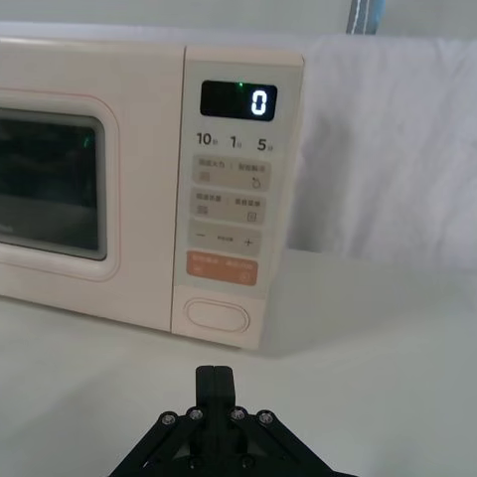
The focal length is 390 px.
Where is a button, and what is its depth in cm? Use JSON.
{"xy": [219, 313], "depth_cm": 33.9}
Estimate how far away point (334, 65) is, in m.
0.58
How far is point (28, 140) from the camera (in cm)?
32.2
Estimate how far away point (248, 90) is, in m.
0.26
